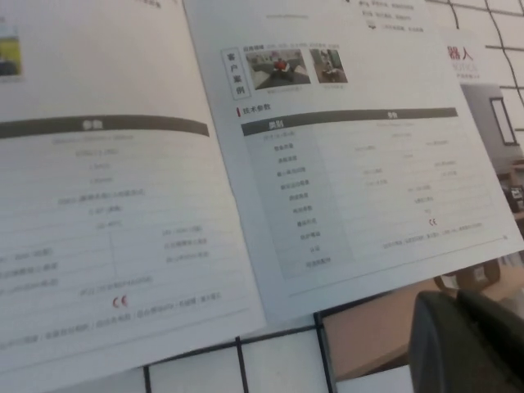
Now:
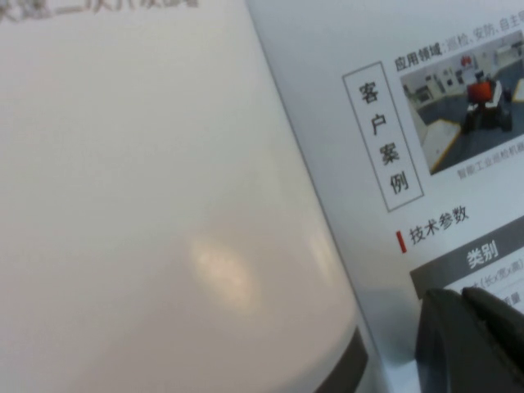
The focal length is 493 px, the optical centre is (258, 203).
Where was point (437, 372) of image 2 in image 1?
on the gripper
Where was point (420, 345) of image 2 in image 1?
on the gripper
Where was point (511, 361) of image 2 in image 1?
on the gripper
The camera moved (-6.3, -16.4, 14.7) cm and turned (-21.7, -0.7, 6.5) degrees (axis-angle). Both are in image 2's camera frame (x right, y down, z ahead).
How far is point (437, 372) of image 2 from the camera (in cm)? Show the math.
In image 1: it moves with the camera, so can't triangulate
Depth: about 9.2 cm
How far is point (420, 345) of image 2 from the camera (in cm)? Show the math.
In image 1: it moves with the camera, so can't triangulate
Depth: about 10.6 cm
